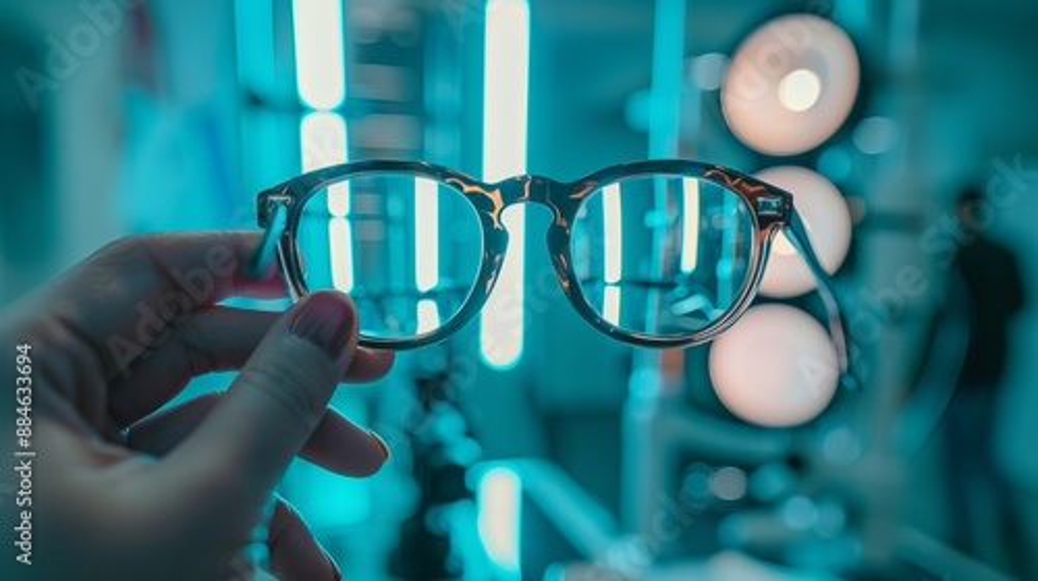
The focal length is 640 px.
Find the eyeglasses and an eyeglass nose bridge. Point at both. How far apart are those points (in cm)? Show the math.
Eyeglasses: at (594, 247), depth ≈ 17.5 cm
Eyeglass nose bridge: at (532, 196), depth ≈ 15.9 cm
Difference across the image ≈ 2.1 cm
Depth difference = 17.5 - 15.9 = 1.6 cm
Distance = √(difference across the image² + depth difference²) = √(2.1² + 1.6²) = 2.6 cm
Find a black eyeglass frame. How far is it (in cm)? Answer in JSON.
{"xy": [559, 235], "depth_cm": 16.2}
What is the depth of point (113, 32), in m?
0.20
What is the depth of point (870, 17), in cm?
24.6
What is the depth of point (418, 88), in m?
0.24
